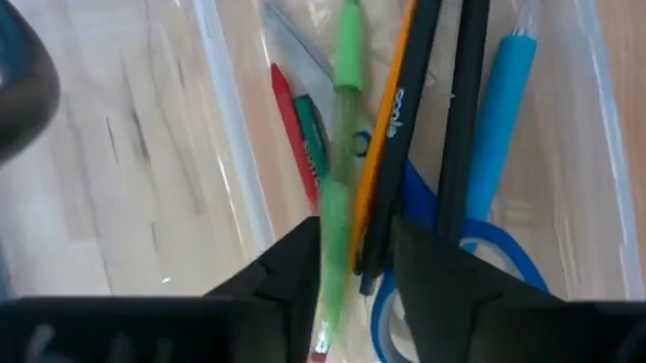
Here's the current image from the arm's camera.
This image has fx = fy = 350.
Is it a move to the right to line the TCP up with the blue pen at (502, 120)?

Yes

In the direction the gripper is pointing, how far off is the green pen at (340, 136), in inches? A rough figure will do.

About 2 inches.

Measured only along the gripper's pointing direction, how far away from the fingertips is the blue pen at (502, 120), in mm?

35 millimeters forward.

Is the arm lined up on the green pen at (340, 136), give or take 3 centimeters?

Yes

